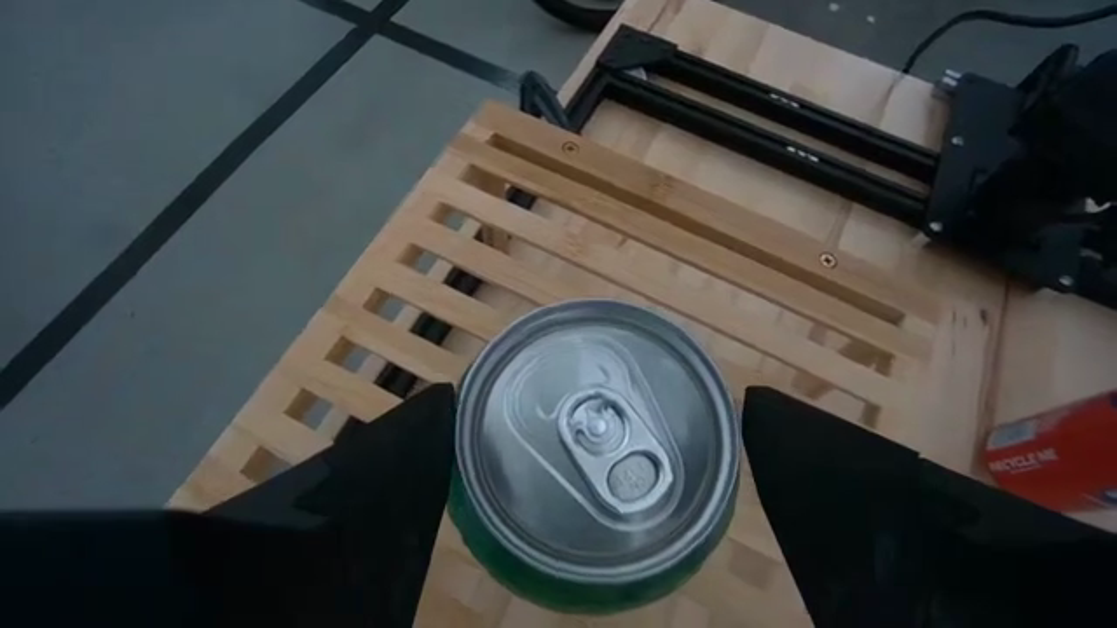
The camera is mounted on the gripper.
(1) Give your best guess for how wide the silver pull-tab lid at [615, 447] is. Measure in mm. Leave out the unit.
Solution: 15
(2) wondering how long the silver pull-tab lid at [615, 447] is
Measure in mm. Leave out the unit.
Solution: 24
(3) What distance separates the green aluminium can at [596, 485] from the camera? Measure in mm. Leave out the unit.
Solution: 100
